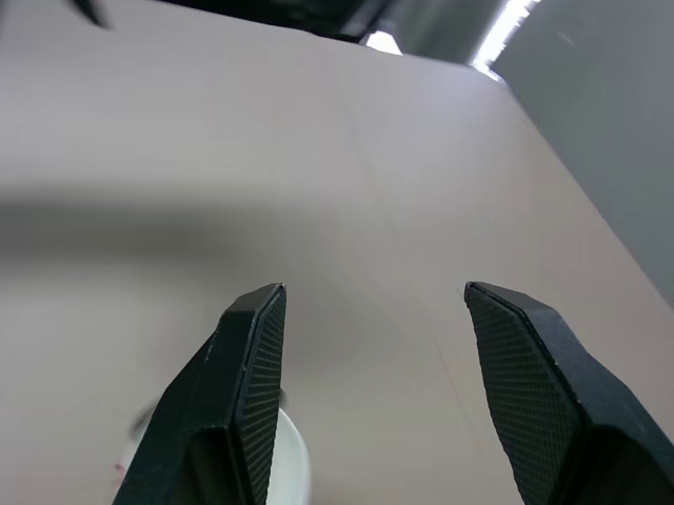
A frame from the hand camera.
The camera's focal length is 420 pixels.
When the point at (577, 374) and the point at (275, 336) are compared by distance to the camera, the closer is the point at (577, 374).
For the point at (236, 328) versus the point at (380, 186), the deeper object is the point at (380, 186).
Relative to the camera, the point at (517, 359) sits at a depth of 7.6 cm.
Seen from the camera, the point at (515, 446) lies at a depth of 7.6 cm.
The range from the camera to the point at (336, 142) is 52.5 cm.
